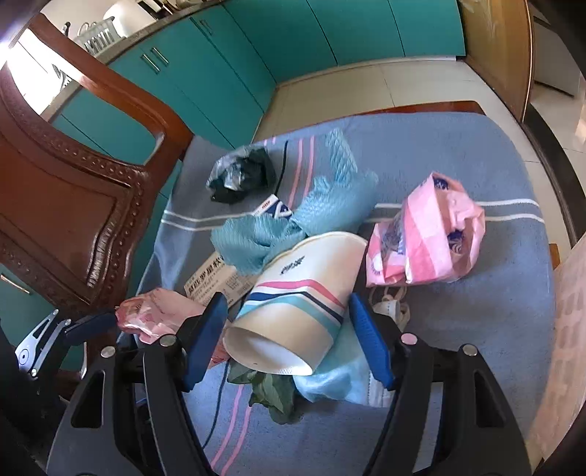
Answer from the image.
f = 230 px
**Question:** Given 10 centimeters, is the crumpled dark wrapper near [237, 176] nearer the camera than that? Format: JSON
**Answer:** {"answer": false}

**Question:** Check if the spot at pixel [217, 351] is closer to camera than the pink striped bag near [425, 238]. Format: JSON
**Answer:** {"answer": false}

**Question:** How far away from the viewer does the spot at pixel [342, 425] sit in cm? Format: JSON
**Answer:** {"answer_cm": 11.0}

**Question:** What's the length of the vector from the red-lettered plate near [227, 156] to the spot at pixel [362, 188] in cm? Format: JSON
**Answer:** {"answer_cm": null}

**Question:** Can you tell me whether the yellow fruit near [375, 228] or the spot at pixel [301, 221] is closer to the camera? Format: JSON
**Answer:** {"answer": null}

